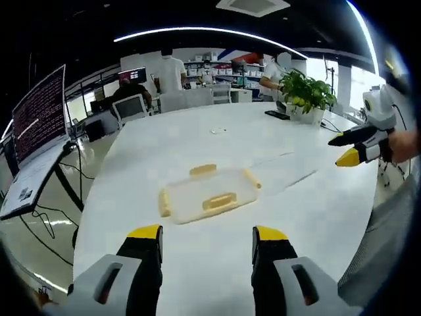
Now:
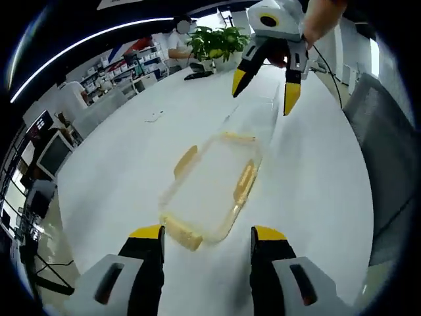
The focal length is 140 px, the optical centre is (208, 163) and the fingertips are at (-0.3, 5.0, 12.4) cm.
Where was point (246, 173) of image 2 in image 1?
[223, 197]
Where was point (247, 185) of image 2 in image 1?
[220, 205]
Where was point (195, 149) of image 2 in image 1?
[214, 167]
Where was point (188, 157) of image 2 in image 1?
[205, 169]
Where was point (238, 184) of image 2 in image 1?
[211, 199]
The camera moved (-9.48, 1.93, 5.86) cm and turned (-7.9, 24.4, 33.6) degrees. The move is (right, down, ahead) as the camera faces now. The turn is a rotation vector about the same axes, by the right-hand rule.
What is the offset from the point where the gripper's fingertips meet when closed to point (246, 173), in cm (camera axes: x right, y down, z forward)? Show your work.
Match in image 1: (223, 197)
Lens distortion: small
Corrected for the turn = (223, 197) rotated by (7.9, -24.4, -33.6) degrees = (177, 182)
Disparity in x = 177 - 246 = -69 px
Pixels from centre = 177 - 208 = -31 px
Depth = (focal length * move right - pixels from centre * move ahead) / disparity = (140 * (-9.48) - (-31) * 5.86) / (-69) = (-1327.2 - (-181.66)) / (-69) = -1145.54 / (-69) = 16.6 cm
Right of the camera ~ 4.7 cm
Down from the camera ~ 1.2 cm
From the fingertips = (right, down, depth) - fingertips = (4.7, 1.2, 16.6) - (-0.3, 5.0, 12.4) = (5.0, -3.8, 4.2) cm
Is that point where the fingertips would close? no
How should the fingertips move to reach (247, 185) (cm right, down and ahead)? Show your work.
Match in image 1: (220, 205)
Lens distortion: small
Corrected for the turn = (220, 205) rotated by (7.9, -24.4, -33.6) degrees = (179, 190)
Disparity in x = 179 - 247 = -68 px
Pixels from centre = 179 - 208 = -29 px
Depth = (focal length * move right - pixels from centre * move ahead) / disparity = (140 * (-9.48) - (-29) * 5.86) / (-68) = (-1327.2 - (-169.94)) / (-68) = -1157.26 / (-68) = 17.0 cm
Right of the camera ~ 4.9 cm
Down from the camera ~ 2.8 cm
From the fingertips = (right, down, depth) - fingertips = (4.9, 2.8, 17.0) - (-0.3, 5.0, 12.4) = (5.2, -2.2, 4.6) cm
Is that point where the fingertips would close? no
